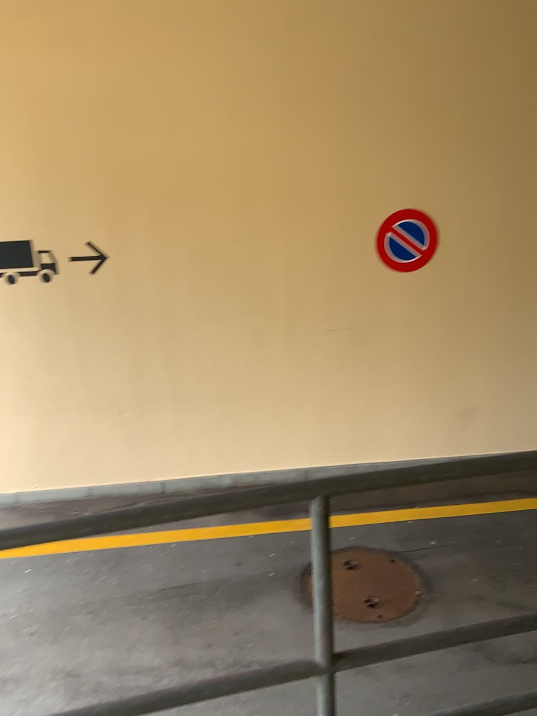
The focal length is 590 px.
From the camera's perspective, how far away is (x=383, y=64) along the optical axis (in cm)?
441

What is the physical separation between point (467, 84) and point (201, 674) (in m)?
4.35

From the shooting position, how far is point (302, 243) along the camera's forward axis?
4.73 metres

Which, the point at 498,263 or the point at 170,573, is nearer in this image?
the point at 170,573

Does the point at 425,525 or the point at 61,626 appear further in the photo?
the point at 425,525

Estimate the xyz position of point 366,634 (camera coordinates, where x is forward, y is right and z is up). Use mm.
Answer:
(3385, 565, -1624)

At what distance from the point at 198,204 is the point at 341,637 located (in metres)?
3.18

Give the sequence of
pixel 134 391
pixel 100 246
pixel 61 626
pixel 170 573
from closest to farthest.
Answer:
pixel 61 626 < pixel 170 573 < pixel 100 246 < pixel 134 391

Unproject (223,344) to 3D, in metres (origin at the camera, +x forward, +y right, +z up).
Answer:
(4.92, -0.36, 0.05)

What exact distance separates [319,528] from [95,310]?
384 centimetres

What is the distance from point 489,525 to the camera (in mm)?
4371

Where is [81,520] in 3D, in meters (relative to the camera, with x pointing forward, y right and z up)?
(1.16, -0.36, -0.33)

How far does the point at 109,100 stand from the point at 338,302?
7.63ft

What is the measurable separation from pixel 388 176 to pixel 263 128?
104cm

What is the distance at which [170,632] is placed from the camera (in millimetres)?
3496

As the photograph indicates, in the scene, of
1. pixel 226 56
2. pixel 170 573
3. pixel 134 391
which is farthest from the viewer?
pixel 134 391

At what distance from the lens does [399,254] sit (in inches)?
187

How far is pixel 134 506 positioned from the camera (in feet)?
3.86

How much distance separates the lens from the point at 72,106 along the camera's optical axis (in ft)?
14.4

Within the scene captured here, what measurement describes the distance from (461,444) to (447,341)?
862 mm

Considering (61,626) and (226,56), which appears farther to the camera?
(226,56)

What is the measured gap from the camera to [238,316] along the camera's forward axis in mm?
4859

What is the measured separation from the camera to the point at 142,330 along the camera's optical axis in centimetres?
485
